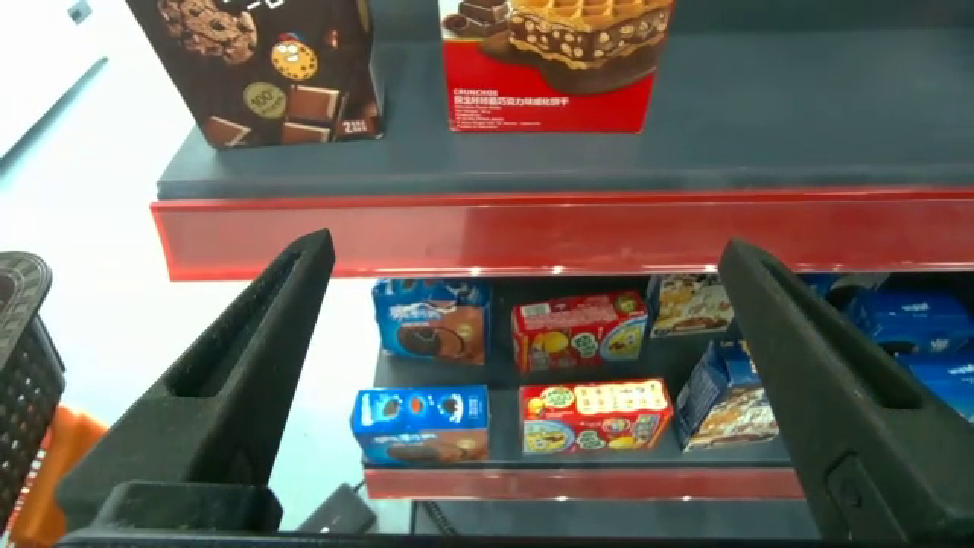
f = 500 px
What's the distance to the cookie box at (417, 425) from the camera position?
49.1 cm.
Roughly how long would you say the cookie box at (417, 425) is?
13.4 cm.
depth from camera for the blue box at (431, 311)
56.9 cm.
